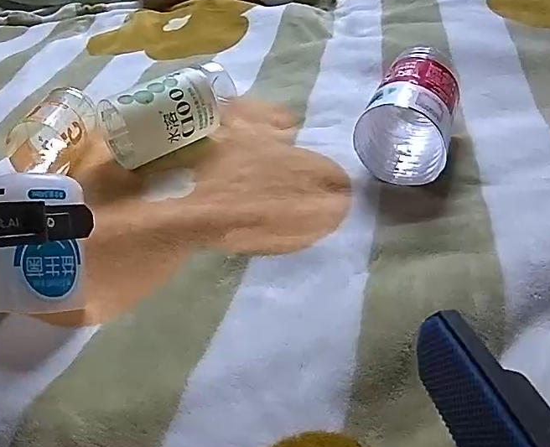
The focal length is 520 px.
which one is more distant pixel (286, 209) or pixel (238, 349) That would be pixel (286, 209).
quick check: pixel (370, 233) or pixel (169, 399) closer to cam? The closer one is pixel (169, 399).
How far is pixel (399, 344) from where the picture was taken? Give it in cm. Depth: 22.4 cm.
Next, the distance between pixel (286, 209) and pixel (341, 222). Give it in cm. I get 3.7 cm.
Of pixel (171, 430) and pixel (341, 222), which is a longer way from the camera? Pixel (341, 222) is further away.
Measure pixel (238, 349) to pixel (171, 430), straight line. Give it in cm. Best guess: 5.1 cm.
